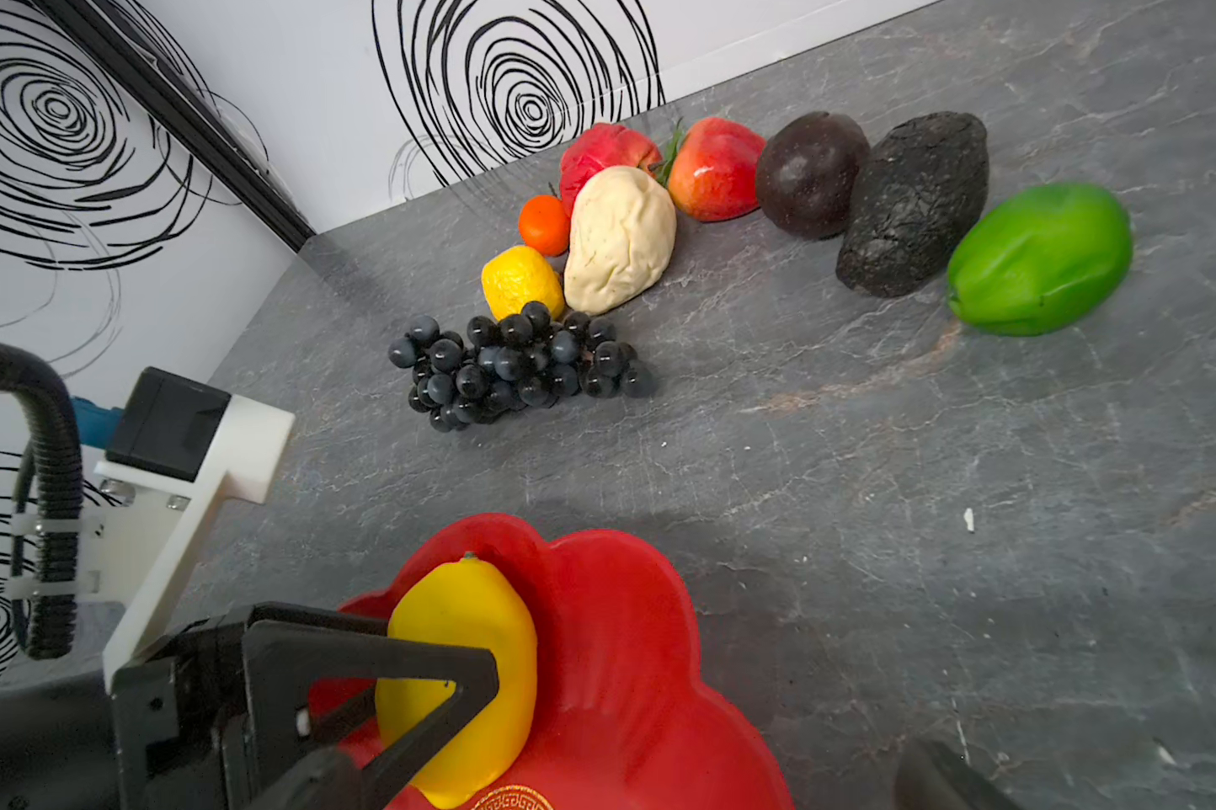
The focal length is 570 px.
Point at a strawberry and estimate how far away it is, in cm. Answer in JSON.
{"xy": [607, 146], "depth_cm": 37.8}
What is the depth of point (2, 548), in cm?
56.9
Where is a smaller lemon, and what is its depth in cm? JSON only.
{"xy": [518, 275], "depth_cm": 37.7}
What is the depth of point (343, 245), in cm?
70.5
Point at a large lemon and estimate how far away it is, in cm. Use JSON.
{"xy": [461, 605], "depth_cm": 22.5}
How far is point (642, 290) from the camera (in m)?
0.37
